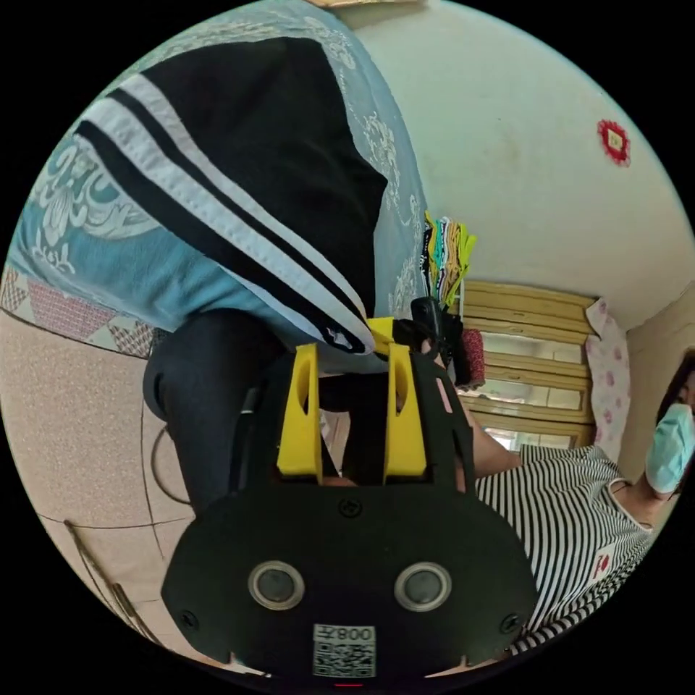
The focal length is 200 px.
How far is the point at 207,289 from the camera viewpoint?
132mm

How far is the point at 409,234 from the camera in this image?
68.6 centimetres

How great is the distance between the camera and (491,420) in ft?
4.637

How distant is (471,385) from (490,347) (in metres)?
0.523

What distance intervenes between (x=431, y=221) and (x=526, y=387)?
4.900 ft

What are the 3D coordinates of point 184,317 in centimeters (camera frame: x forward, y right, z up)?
(14.3, -14.7, 3.2)

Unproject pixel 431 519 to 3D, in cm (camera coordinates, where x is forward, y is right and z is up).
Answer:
(4.2, 2.3, -4.6)

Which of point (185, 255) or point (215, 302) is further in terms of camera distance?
point (215, 302)

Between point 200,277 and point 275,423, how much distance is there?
129 mm

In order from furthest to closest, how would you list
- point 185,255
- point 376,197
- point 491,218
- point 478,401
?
point 478,401
point 491,218
point 376,197
point 185,255

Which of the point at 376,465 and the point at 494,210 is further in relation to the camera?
the point at 494,210

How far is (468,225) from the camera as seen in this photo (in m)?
1.088

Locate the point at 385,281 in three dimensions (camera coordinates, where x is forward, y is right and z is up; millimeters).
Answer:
(498, 90, 183)

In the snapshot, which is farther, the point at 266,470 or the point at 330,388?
the point at 330,388

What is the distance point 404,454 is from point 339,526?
0.112 feet

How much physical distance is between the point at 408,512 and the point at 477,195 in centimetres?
144.7

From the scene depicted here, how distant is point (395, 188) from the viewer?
0.511 m

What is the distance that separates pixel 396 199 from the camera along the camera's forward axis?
52.3 centimetres

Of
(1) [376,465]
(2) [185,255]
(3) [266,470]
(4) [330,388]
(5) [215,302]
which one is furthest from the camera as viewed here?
(4) [330,388]

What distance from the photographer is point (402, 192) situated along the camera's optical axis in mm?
587

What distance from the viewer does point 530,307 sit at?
1.346 metres

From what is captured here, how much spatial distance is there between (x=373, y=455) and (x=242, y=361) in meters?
0.436

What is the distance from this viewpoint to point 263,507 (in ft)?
0.147
